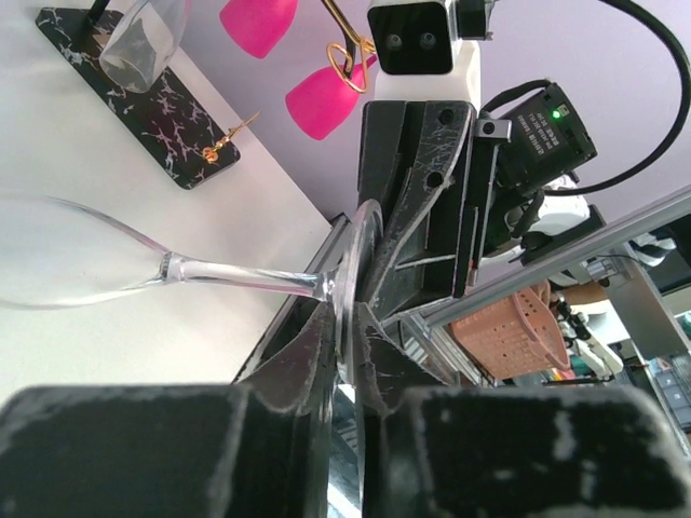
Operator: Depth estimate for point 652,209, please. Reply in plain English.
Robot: It's 66.9 cm away.
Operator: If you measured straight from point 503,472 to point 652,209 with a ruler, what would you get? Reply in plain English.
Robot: ~80.3 cm
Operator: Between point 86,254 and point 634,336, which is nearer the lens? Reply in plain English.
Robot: Point 86,254.
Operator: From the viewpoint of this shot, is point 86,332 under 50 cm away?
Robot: Yes.
